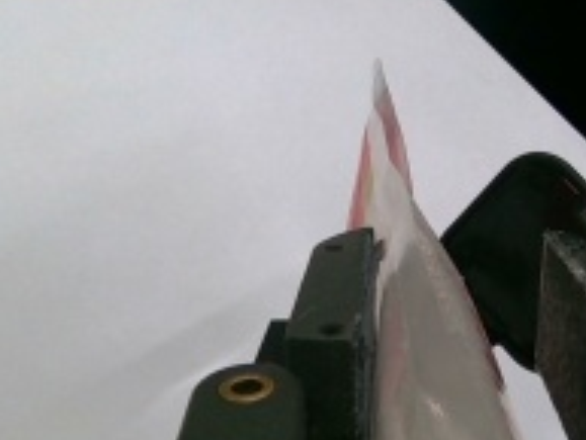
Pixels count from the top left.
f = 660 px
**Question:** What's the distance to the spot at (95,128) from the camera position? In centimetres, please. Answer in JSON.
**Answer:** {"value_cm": 37.5}

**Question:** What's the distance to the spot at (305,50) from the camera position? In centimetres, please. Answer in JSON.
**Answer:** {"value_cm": 47.3}

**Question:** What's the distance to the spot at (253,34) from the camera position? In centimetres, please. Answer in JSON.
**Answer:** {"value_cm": 46.3}

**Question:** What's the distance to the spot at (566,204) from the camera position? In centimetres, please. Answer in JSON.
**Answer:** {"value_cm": 22.3}

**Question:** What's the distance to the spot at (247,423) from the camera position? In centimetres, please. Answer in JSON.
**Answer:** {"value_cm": 6.9}

